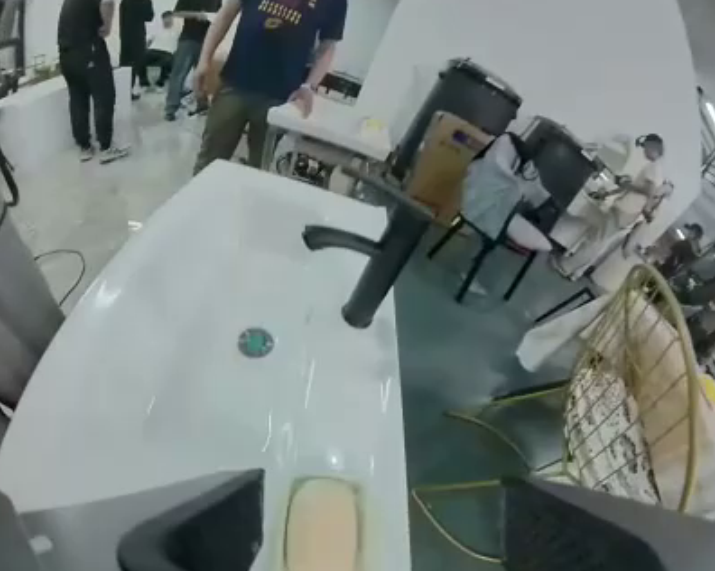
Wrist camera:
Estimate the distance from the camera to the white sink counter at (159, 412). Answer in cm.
29.1
